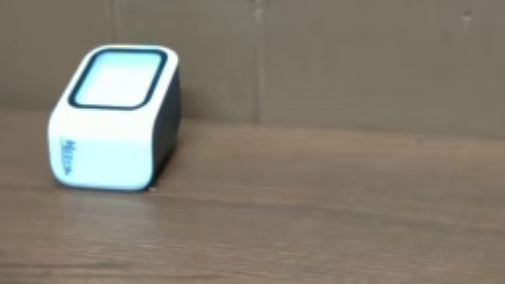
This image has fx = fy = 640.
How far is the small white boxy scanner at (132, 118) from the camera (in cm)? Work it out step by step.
True size ~ 11.1 cm
Edge pixels: (50, 118), (180, 118)
Apparent size = 180 - 50 = 130 px
Depth = focal length * true size / apparent size = 640 * 11.1 / 130 = 54.6 cm
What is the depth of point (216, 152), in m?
0.594
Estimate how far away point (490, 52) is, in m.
0.575
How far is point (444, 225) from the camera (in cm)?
47.1
